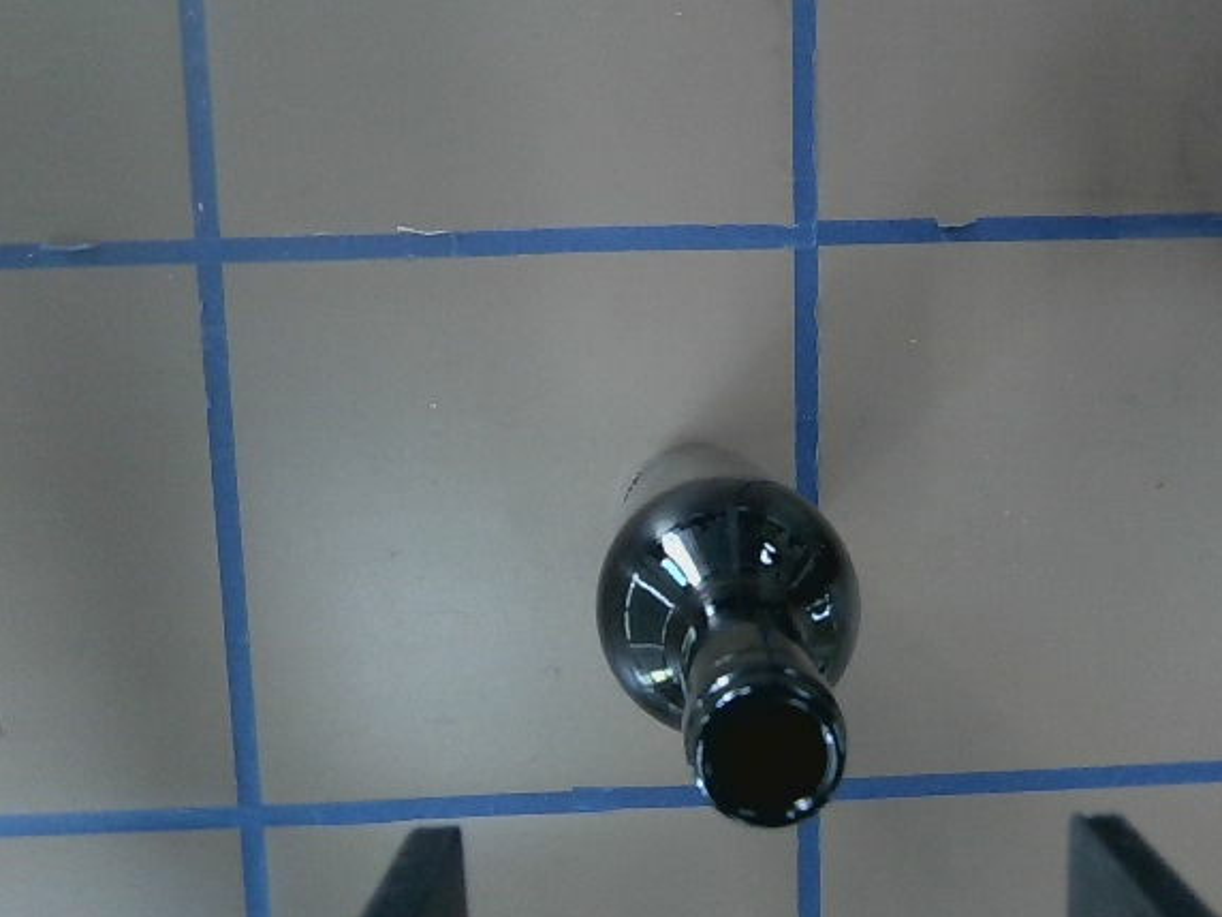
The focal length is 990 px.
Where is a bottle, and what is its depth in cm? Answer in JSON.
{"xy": [727, 595], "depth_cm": 23.6}
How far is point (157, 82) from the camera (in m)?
0.387
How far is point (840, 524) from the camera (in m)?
0.419
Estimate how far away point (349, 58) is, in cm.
38.9
